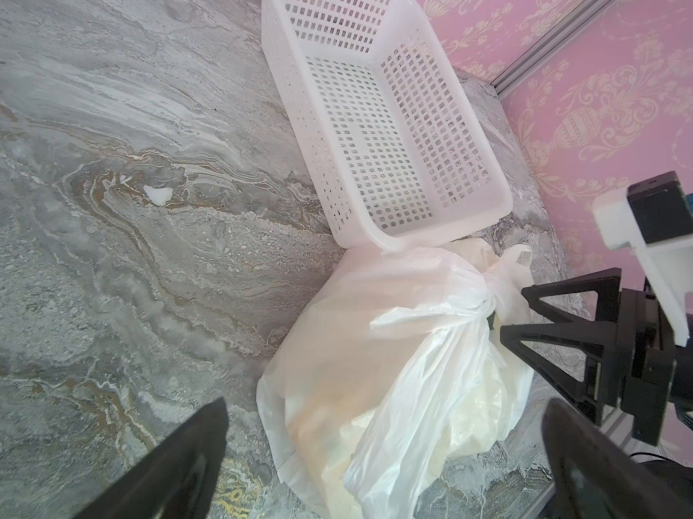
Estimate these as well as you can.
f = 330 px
Prompt: Suppose the picture is rotated 360 degrees. Which side of the gripper would the marble then be on, left or right?
Response: left

Prompt: Is the gripper's right side, from the camera's view, the side facing the marble?
Response: no

